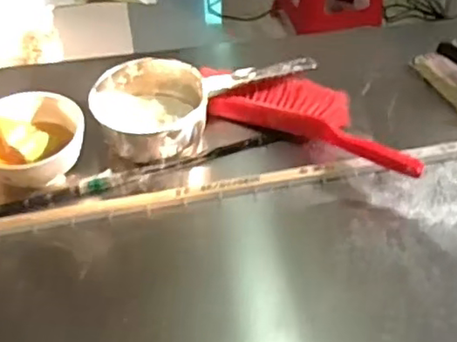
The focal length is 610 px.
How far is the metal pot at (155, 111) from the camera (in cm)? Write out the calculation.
Opposite edges: (88, 108), (207, 108)
Actual span across the line of sight ≈ 18.0 cm
Span in the image = 207 − 88 = 119 px
Distance = focal length × actual span / span in the image = 610 × 18.0 / 119 = 92.3 cm
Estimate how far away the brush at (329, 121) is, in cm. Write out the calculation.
Opposite edges: (208, 101), (422, 164)
Actual span across the line of sight ≈ 33.7 cm
Span in the image = √((422 − 208)² + (164 − 101)²) = 223 px
Distance = focal length × actual span / span in the image = 610 × 33.7 / 223 = 92.2 cm
